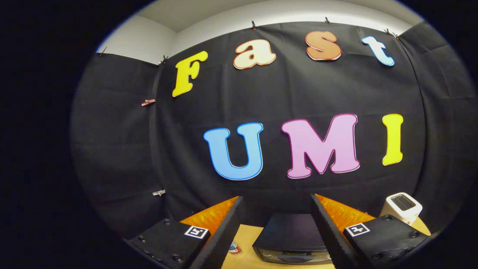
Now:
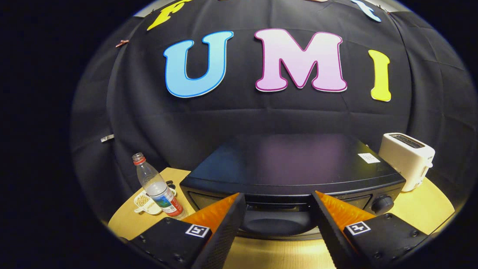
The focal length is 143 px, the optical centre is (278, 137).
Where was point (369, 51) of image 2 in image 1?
[383, 118]
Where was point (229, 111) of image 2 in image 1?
[268, 192]
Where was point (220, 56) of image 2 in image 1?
[256, 150]
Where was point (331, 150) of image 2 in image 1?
hidden
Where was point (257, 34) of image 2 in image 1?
[283, 127]
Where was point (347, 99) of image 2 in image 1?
[360, 173]
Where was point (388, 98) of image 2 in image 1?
[399, 159]
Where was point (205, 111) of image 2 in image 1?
[249, 190]
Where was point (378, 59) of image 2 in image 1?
[392, 122]
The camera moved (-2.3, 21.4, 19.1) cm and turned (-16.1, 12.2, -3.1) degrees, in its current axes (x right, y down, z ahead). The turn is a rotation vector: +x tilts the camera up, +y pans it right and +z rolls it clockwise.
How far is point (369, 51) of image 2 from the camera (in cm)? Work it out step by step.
Match in image 1: (383, 118)
Lens distortion: too large to triangulate
Depth ≈ 44.8 cm
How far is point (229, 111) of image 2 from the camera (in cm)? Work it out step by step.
Match in image 1: (268, 192)
Lens distortion: too large to triangulate
Depth ≈ 48.2 cm
